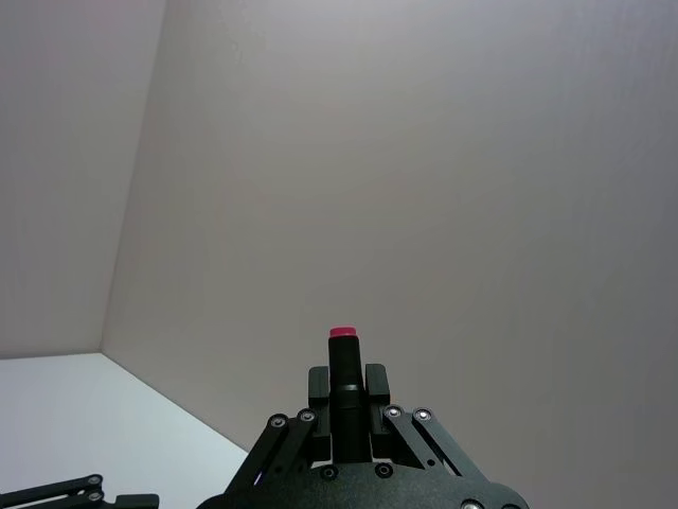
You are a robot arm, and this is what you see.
Operator: 60 millimeters — is the pen seen at (x=344, y=386) closer than that to the camera?
Robot: no
Operator: What's the range from the camera to pixel (x=277, y=106) (mm)? A rough figure will do. Number only.
Robot: 562
Operator: Between pixel (x=29, y=388) and pixel (x=376, y=348), which is nearer the lens?
Robot: pixel (x=376, y=348)
Operator: As seen in the photo, which lies farther from the camera: pixel (x=444, y=367) or pixel (x=153, y=341)?
Robot: pixel (x=153, y=341)
Operator: Is pixel (x=184, y=362) further away from the camera than pixel (x=322, y=92)?
Robot: yes
